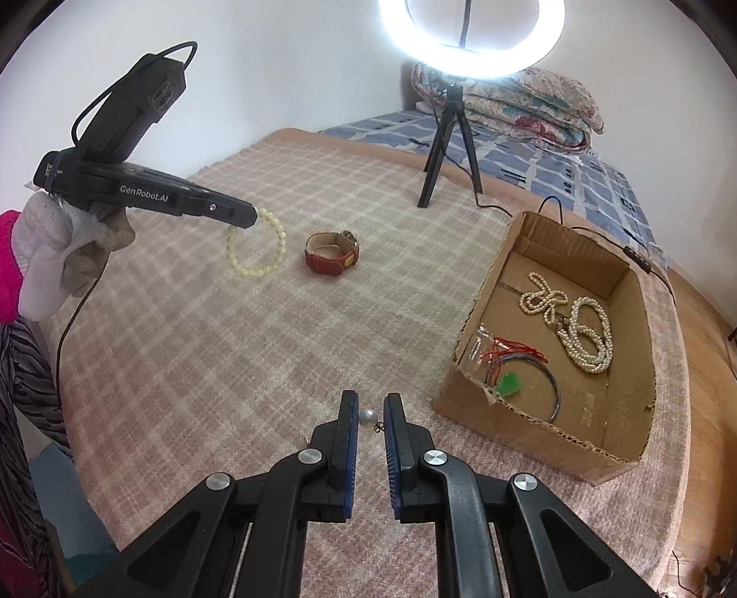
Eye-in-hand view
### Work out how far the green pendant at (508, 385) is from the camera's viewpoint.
Approximately 21.2 centimeters

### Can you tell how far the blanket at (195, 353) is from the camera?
Approximately 24.3 centimeters

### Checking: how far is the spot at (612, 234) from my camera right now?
Approximately 46.1 centimeters

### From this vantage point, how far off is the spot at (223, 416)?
Approximately 20.3 centimeters

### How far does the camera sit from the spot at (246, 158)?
Approximately 57.9 centimeters

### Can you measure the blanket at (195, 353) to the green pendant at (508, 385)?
Approximately 27.8 centimeters

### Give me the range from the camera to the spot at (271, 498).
Approximately 5.4 centimeters

